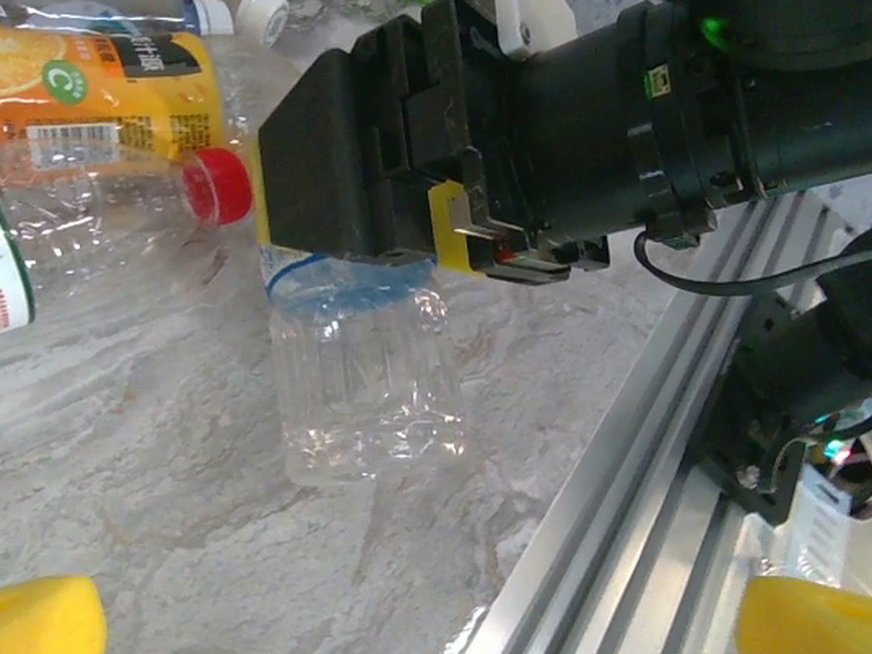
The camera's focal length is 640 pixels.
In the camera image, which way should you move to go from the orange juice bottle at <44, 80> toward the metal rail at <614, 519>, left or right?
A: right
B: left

A: right

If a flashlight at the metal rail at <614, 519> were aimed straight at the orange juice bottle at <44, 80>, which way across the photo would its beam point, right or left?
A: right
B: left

B: left

